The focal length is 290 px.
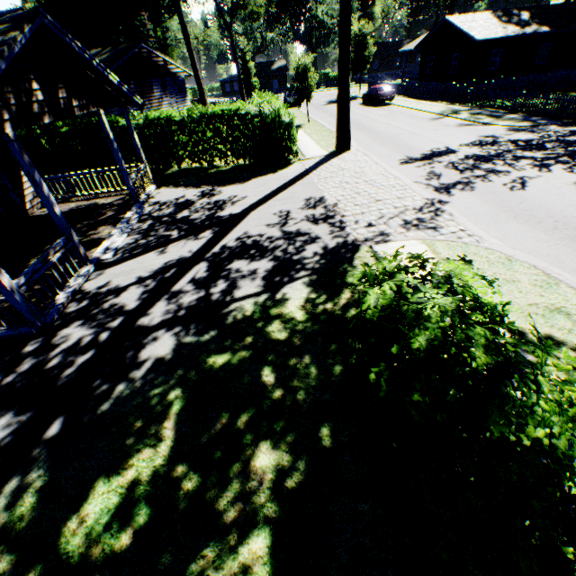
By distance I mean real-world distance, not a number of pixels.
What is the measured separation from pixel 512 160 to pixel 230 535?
1616 centimetres

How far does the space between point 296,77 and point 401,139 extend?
11905 millimetres

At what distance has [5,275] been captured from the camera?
18.6 feet

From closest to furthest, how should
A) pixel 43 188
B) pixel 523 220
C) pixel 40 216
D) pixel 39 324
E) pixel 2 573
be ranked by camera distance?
pixel 2 573 → pixel 39 324 → pixel 43 188 → pixel 523 220 → pixel 40 216

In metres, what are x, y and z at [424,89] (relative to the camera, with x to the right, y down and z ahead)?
(14.17, -20.63, 29.94)

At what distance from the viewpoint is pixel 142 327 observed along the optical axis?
623 cm

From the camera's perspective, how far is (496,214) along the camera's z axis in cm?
867

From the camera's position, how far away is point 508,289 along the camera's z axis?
589 centimetres

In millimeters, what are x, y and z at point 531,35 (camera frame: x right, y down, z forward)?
(23537, -24407, 27844)

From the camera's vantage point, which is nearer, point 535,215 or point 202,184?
point 535,215

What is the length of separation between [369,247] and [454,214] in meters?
3.41

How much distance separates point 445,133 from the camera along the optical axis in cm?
1759

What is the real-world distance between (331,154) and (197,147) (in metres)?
7.28

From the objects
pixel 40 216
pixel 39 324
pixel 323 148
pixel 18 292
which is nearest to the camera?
pixel 18 292

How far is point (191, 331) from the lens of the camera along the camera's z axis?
5.98 m

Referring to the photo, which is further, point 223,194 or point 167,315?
point 223,194

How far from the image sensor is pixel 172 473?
12.6ft

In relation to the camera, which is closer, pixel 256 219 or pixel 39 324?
pixel 39 324

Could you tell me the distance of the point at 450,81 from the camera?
3162cm

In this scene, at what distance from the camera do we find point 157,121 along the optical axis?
1486 centimetres

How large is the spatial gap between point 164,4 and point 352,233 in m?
93.9

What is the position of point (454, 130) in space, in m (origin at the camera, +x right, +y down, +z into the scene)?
(10.53, -9.97, 18.17)

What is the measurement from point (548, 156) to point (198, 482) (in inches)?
679
